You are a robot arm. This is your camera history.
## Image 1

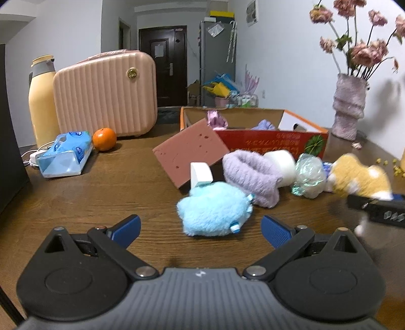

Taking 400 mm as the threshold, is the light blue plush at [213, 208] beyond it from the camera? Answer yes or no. no
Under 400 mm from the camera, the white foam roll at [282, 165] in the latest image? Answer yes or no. yes
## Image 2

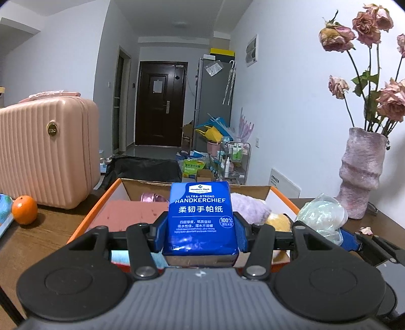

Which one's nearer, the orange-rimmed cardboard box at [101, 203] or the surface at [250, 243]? surface at [250, 243]
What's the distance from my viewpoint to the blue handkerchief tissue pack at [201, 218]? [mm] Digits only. 139
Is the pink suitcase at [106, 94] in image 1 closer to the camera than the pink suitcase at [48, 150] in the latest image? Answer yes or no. no
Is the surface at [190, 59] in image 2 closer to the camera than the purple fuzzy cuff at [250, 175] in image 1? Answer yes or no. no
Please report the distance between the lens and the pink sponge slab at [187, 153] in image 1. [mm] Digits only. 289
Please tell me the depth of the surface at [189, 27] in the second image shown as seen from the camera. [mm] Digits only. 3082
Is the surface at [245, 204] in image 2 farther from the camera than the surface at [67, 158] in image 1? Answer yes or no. no
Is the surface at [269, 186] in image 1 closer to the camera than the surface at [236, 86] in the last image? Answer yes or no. yes
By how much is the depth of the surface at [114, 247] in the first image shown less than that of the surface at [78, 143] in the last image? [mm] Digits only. 237
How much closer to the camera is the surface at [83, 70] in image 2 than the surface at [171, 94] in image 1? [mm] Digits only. 2572
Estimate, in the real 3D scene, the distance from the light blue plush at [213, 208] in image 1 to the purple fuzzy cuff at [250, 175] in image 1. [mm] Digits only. 72
